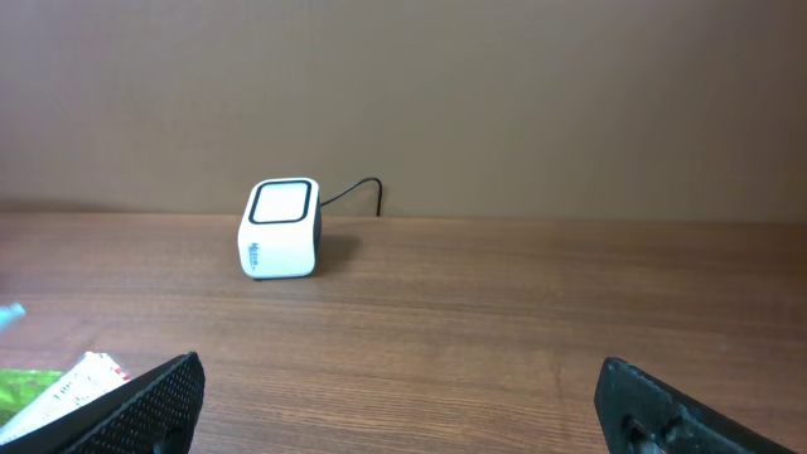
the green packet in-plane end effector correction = 317 millimetres left, 191 millimetres down.
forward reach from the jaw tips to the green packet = 180 millimetres.
